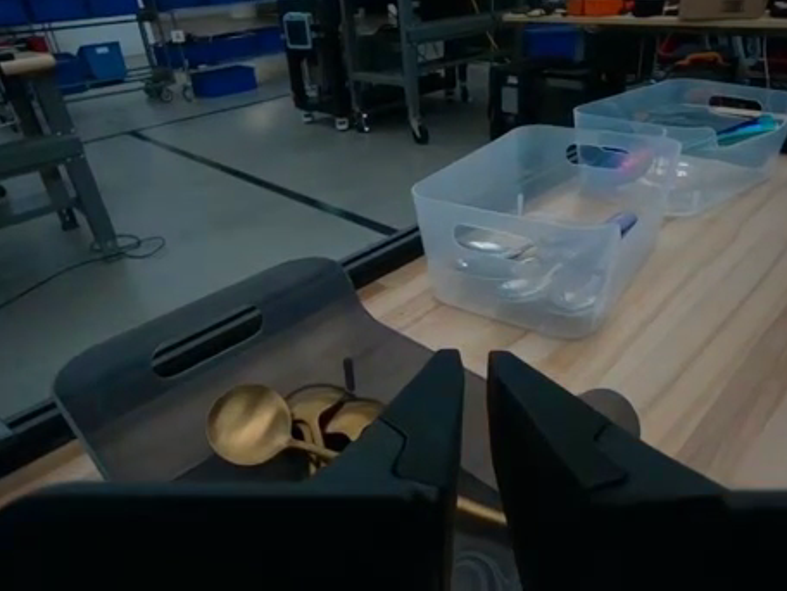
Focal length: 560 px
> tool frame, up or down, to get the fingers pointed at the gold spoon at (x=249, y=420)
It's down.
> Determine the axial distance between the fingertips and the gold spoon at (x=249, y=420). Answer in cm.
About 12.6 centimeters along the axis.
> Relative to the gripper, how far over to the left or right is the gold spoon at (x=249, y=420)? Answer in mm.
Estimate: 95 millimeters to the left.
